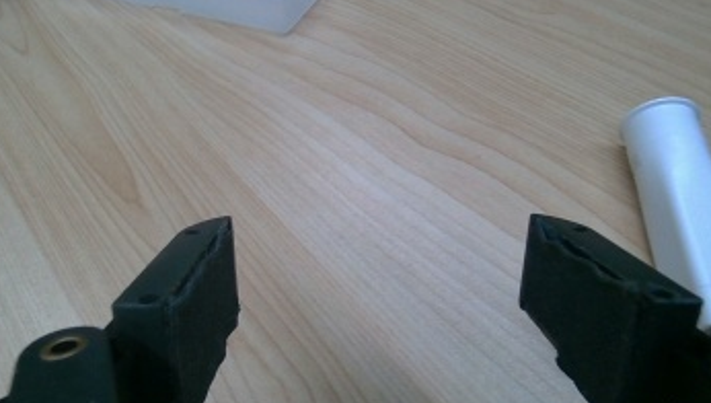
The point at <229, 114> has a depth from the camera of 21.0 cm.
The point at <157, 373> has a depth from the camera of 6.5 cm.
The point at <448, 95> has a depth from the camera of 21.4 cm.
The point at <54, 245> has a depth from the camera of 16.7 cm.
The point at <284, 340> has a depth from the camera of 14.4 cm.
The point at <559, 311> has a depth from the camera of 8.5 cm.
